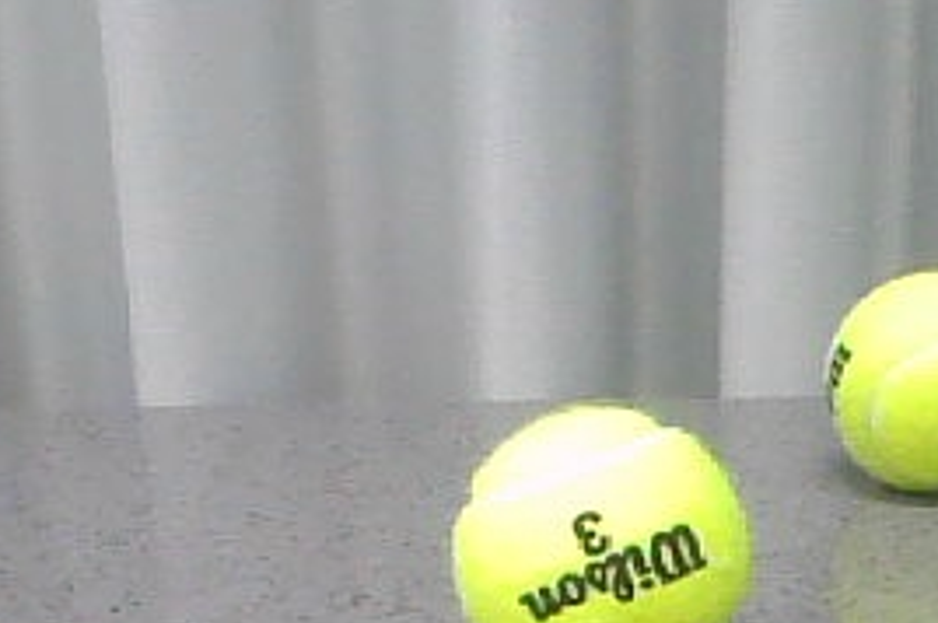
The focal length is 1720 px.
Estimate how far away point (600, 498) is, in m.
0.36
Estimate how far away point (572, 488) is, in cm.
36.4
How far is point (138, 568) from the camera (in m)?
0.48
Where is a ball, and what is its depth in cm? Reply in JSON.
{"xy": [603, 526], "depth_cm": 35.9}
